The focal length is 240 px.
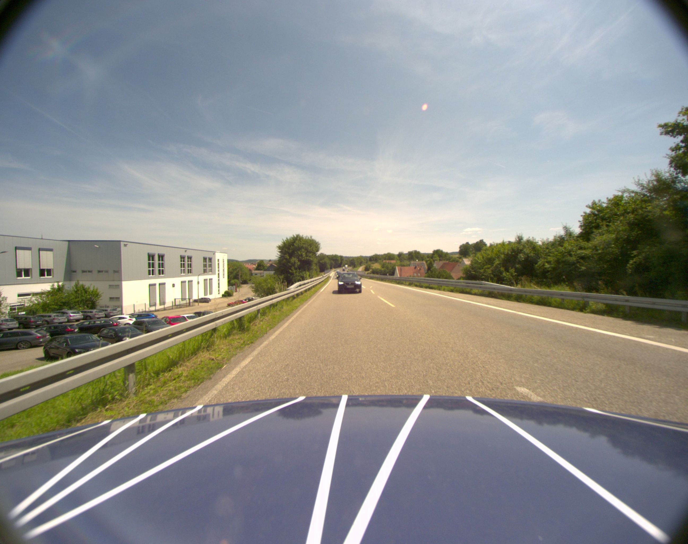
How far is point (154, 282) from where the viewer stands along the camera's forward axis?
55.8 metres

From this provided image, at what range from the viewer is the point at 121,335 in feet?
57.7

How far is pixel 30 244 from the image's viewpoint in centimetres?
4105

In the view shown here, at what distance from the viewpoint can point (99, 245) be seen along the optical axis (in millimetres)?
47403

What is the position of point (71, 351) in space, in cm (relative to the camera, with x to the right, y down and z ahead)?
(-1629, 452, 1435)

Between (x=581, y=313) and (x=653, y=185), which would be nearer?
(x=581, y=313)

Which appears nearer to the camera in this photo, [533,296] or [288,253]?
[533,296]

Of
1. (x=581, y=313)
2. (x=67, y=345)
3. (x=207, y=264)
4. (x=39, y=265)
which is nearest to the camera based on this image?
(x=581, y=313)

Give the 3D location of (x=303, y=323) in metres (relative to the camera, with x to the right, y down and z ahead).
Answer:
(-1.40, 1.62, 8.07)

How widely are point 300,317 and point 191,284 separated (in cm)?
7328

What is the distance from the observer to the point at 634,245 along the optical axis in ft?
38.4

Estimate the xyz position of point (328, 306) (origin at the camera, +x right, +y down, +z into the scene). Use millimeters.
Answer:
(-801, 1551, 11705)

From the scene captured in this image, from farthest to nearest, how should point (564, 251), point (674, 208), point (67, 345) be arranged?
point (564, 251) → point (67, 345) → point (674, 208)

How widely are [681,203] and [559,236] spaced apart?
10572mm

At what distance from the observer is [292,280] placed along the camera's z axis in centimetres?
4548

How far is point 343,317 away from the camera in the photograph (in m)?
8.83

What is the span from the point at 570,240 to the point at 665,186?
8062 millimetres

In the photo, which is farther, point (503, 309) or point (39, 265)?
point (39, 265)

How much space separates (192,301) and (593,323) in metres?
81.1

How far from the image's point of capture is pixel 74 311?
34734 mm

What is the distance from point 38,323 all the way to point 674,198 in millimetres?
55743

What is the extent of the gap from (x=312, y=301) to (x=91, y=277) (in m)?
58.9

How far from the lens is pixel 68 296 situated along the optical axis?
3718 cm
